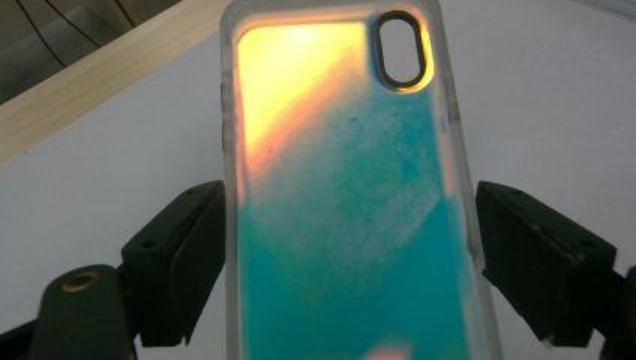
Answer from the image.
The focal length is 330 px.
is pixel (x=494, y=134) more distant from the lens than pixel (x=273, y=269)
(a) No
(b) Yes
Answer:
b
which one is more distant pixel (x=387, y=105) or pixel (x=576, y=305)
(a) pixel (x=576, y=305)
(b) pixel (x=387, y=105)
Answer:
b
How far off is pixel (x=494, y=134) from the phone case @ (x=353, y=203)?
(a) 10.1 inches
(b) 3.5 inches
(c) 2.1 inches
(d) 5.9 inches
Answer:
d
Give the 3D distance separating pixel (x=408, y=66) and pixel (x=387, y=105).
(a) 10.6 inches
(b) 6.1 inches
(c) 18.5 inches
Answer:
b
